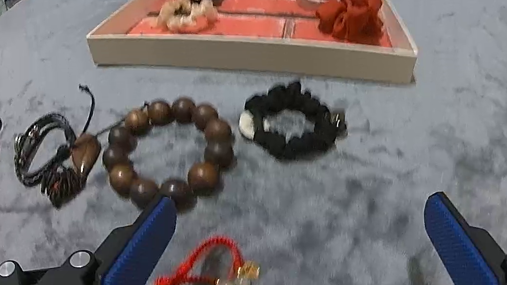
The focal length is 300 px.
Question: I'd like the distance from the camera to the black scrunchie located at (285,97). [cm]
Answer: 22.7 cm

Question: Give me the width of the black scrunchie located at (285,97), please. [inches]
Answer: 2.2 in

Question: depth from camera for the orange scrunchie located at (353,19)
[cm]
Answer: 30.5 cm

